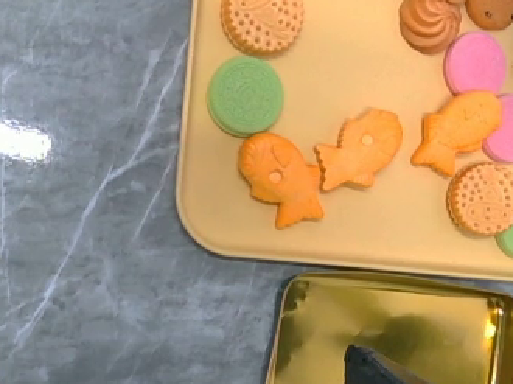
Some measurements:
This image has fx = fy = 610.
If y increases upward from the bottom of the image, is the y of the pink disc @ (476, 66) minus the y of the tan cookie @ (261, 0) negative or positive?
negative
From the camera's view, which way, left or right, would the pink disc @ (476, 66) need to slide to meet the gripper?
left
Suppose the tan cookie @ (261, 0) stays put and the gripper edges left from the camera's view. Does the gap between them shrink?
no
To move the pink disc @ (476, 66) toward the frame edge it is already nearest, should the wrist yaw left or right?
left
